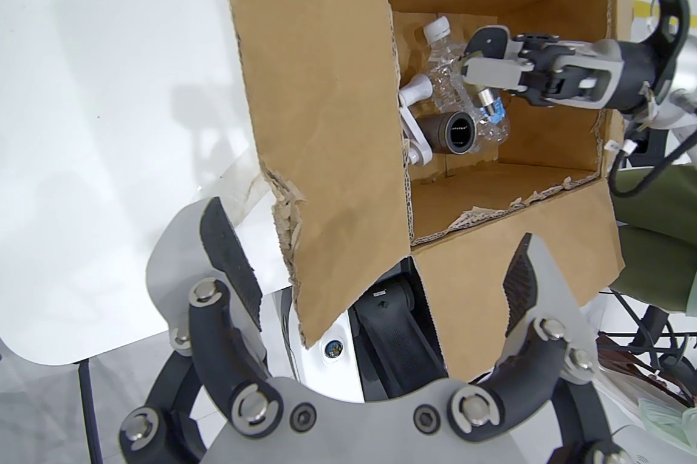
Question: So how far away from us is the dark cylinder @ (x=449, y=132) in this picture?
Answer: Roughly 33 cm.

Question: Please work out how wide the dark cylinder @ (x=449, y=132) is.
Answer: About 6 cm, judging by the image.

